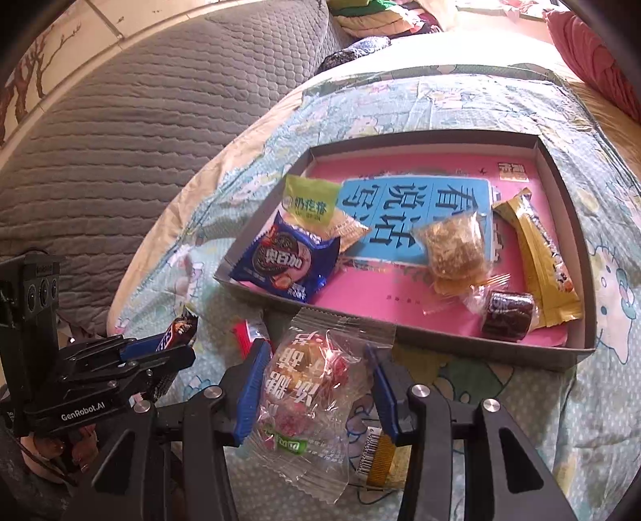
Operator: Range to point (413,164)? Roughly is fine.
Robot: Roughly 25 cm.
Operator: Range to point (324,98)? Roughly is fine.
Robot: Roughly 55 cm.
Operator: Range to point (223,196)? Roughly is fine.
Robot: Roughly 40 cm.
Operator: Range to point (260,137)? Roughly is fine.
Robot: Roughly 55 cm.
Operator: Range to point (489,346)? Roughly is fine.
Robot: Roughly 10 cm.
